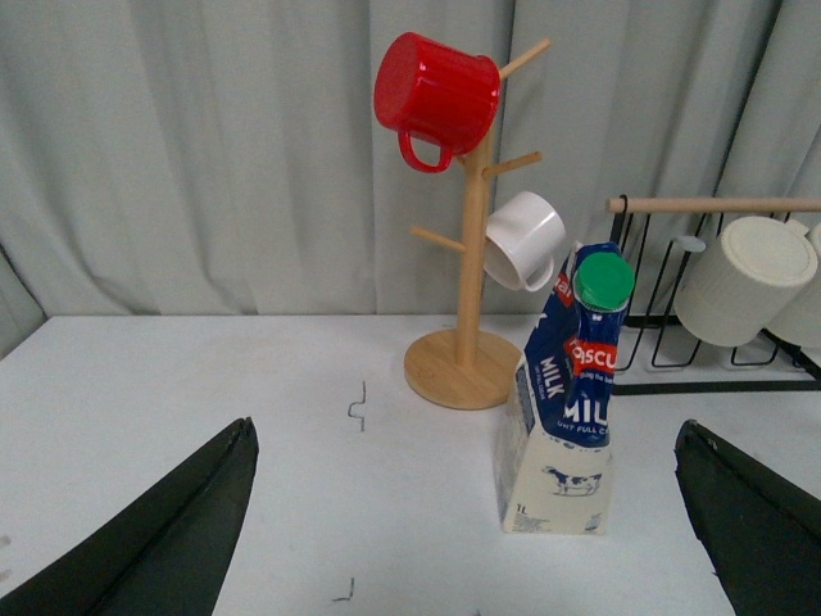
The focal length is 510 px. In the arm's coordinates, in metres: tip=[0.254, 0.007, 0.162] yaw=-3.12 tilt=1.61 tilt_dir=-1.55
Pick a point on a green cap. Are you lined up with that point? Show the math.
Green cap: at (606, 281)
Spot straight below the gripper: below the picture
Offset right in the picture: about 0.096 m
Offset up in the picture: about 0.167 m
Picture right, in the arm's axes = (cos(yaw), sin(yaw)) = (cos(-3.12), sin(-3.12)) = (-1.000, -0.022)
Picture up, in the arm's axes = (-sin(yaw), cos(yaw)) = (0.022, -1.000)
Move = offset right * picture right + offset up * picture up = 0.096 * (-1.000, -0.022) + 0.167 * (0.022, -1.000) = (-0.092, -0.169) m
New position = tip + move = (0.254, 0.007) + (-0.092, -0.169) = (0.162, -0.162) m
Length of the move = sqrt((-0.092)^2 + (-0.169)^2) = 0.192 m
Lined up (within 0.02 m)? 0.192 >= 0.02, so no
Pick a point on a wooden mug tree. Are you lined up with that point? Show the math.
Wooden mug tree: at (459, 368)
Spot straight below the gripper: below the picture
Offset right in the picture: about 0.047 m
Offset up in the picture: about 0.348 m
Picture right, in the arm's axes = (cos(yaw), sin(yaw)) = (cos(-3.12), sin(-3.12)) = (-1.000, -0.022)
Picture up, in the arm's axes = (-sin(yaw), cos(yaw)) = (0.022, -1.000)
Move = offset right * picture right + offset up * picture up = 0.047 * (-1.000, -0.022) + 0.348 * (0.022, -1.000) = (-0.039, -0.349) m
New position = tip + move = (0.254, 0.007) + (-0.039, -0.349) = (0.215, -0.342) m
Length of the move = sqrt((-0.039)^2 + (-0.349)^2) = 0.351 m
Lined up (within 0.02 m)? 0.351 >= 0.02, so no
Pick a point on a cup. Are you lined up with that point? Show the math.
Cup: at (434, 90)
Spot straight below the gripper: below the picture
Offset right in the picture: about 0.007 m
Offset up in the picture: about 0.293 m
Picture right, in the arm's axes = (cos(yaw), sin(yaw)) = (cos(-3.12), sin(-3.12)) = (-1.000, -0.022)
Picture up, in the arm's axes = (-sin(yaw), cos(yaw)) = (0.022, -1.000)
Move = offset right * picture right + offset up * picture up = 0.007 * (-1.000, -0.022) + 0.293 * (0.022, -1.000) = (-0.001, -0.293) m
New position = tip + move = (0.254, 0.007) + (-0.001, -0.293) = (0.253, -0.286) m
Length of the move = sqrt((-0.001)^2 + (-0.293)^2) = 0.293 m
Lined up (within 0.02 m)? 0.293 >= 0.02, so no
